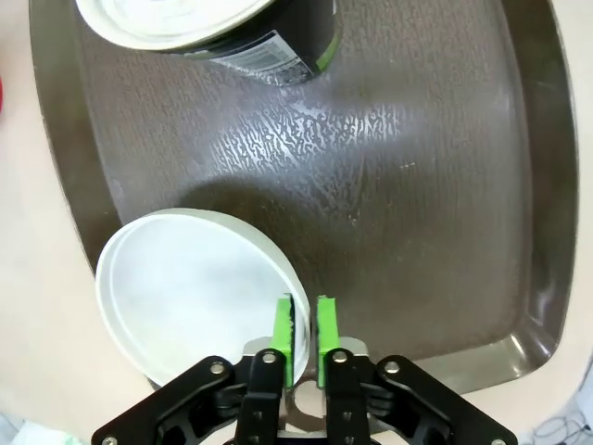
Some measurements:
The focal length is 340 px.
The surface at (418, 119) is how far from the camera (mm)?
152

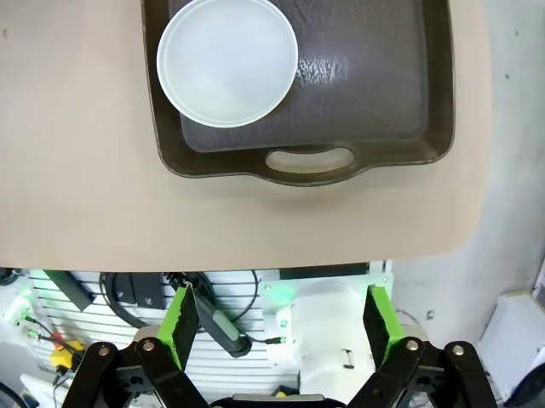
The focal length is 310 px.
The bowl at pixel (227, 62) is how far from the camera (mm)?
264

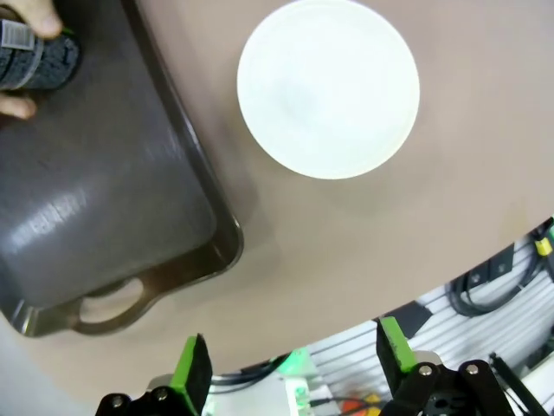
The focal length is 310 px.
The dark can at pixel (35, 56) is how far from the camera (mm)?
132

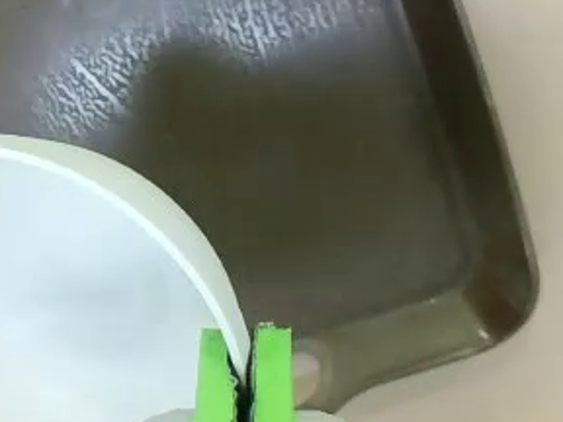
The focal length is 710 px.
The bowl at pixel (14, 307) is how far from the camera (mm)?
166

